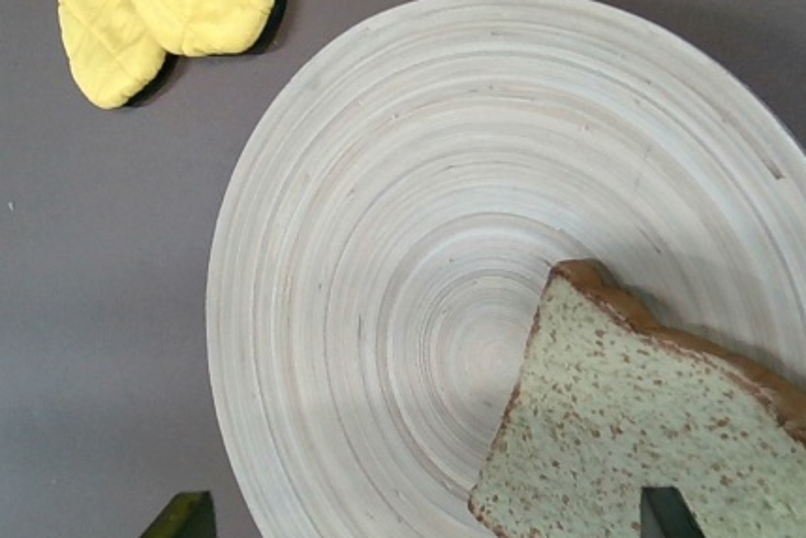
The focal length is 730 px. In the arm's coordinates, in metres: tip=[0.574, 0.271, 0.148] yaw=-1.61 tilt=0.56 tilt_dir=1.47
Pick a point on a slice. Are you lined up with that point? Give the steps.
Slice: at (624, 405)
Where the gripper would land: (615, 377)
Error right in the image ~ 0.003 m
Error up in the image ~ -0.009 m
Image right, in the arm's axes = (cos(yaw), sin(yaw)) = (cos(-1.61), sin(-1.61)) = (-0.039, -0.999)
Image up, in the arm's axes = (-sin(yaw), cos(yaw)) = (0.999, -0.039)
Move = error right * image right + error up * image up = 0.003 * (-0.039, -0.999) + (-0.009) * (0.999, -0.039) = (-0.009, -0.003) m
Goal = tip + move = (0.574, 0.271) + (-0.009, -0.003) = (0.565, 0.268) m
Distance to move = sqrt((-0.009)**2 + (-0.003)**2) = 0.009 m
Lined up (within 0.02 m)? 0.009 < 0.02, so yes
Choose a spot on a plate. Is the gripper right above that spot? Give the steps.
Plate: at (478, 140)
Where the gripper would land: (615, 377)
Error right in the image ~ -0.063 m
Error up in the image ~ 0.089 m
Image right, in the arm's axes = (cos(yaw), sin(yaw)) = (cos(-1.61), sin(-1.61)) = (-0.039, -0.999)
Image up, in the arm's axes = (-sin(yaw), cos(yaw)) = (0.999, -0.039)
Move = error right * image right + error up * image up = -0.063 * (-0.039, -0.999) + 0.089 * (0.999, -0.039) = (0.091, 0.059) m
Goal = tip + move = (0.574, 0.271) + (0.091, 0.059) = (0.665, 0.330) m
Distance to move = sqrt(0.091**2 + 0.059**2) = 0.108 m
Lined up (within 0.02 m)? 0.108 >= 0.02, so no
